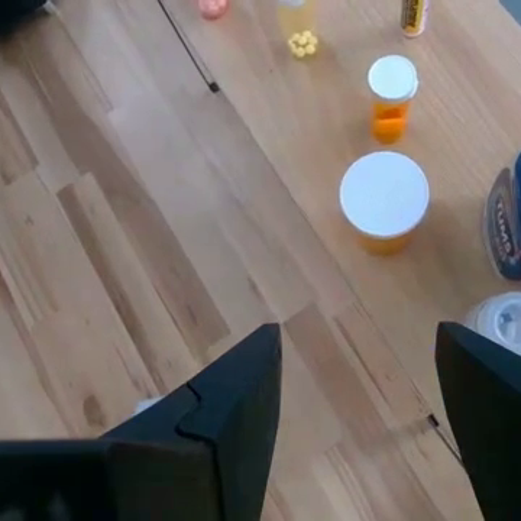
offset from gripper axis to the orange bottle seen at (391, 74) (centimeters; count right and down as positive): [+3, -6]
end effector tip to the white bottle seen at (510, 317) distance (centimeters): 15
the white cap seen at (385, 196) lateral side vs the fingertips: right
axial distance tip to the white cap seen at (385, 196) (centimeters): 14
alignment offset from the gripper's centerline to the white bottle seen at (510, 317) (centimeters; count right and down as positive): [+8, +5]
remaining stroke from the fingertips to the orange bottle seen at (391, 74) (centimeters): 18
